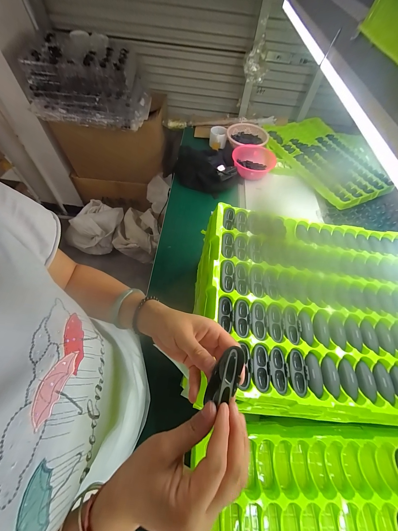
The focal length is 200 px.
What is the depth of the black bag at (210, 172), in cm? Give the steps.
Endpoints: (173, 171), (237, 171)
Actual size ≈ 28.2 cm
Size in the image = 237 - 173 = 64 px
Distance = focal length * actual size / size in the image = 200 * 28.2 / 64 = 88.1 cm
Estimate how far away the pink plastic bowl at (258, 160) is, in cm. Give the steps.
Endpoints: (232, 158), (276, 158)
Actual size ≈ 20.1 cm
Size in the image = 276 - 232 = 44 px
Distance = focal length * actual size / size in the image = 200 * 20.1 / 44 = 91.4 cm
